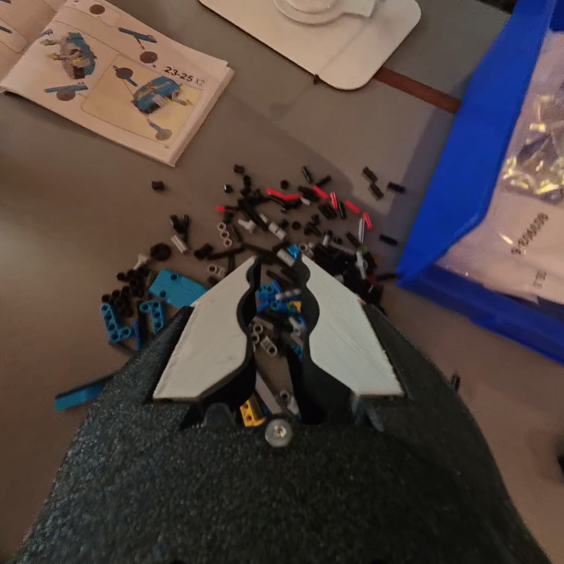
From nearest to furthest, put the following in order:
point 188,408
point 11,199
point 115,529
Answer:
point 115,529, point 188,408, point 11,199

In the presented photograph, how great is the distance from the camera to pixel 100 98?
223 millimetres

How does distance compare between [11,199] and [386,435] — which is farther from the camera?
[11,199]

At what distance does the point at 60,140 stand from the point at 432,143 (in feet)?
1.18

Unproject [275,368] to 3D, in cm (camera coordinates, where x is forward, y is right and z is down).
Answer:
(18.7, -0.5, 6.9)

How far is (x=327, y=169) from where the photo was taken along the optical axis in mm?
229

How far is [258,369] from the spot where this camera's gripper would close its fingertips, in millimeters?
93

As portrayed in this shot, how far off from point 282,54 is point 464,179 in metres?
0.24

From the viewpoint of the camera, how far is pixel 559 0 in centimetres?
20.2

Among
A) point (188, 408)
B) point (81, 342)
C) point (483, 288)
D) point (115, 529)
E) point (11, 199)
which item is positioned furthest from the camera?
point (11, 199)

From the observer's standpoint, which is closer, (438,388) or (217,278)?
(438,388)

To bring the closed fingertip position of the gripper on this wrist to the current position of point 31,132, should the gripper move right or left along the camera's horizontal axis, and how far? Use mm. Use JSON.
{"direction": "left", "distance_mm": 231}

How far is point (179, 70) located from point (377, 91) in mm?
206

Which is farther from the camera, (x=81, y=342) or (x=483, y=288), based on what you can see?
(x=81, y=342)

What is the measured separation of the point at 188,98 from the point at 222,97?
0.110 feet

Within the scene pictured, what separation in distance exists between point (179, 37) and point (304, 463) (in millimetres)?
377

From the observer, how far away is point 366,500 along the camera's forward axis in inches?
1.66

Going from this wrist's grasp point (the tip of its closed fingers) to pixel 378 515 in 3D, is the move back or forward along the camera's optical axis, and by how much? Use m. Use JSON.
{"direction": "back", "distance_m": 0.112}

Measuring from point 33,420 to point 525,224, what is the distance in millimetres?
360

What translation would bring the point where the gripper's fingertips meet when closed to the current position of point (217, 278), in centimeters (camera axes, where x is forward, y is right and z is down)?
(4.7, -5.4, 1.2)

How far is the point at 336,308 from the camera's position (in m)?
0.09

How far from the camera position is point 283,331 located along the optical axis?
0.631ft

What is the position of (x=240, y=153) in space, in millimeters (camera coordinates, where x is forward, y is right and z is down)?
(227, -40, -124)

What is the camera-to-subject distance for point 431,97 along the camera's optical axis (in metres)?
0.26

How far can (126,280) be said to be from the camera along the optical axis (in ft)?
0.63

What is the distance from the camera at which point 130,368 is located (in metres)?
0.07

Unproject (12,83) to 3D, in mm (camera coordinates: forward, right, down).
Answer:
(212, -242, -178)
